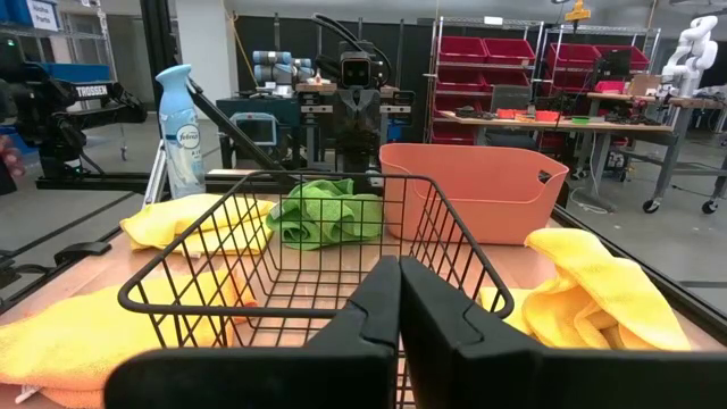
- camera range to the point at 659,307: 0.3 metres.
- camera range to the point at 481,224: 0.5 metres.
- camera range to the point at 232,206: 0.6 metres.
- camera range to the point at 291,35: 4.0 metres.
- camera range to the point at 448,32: 4.1 metres.
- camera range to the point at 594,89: 3.7 metres.
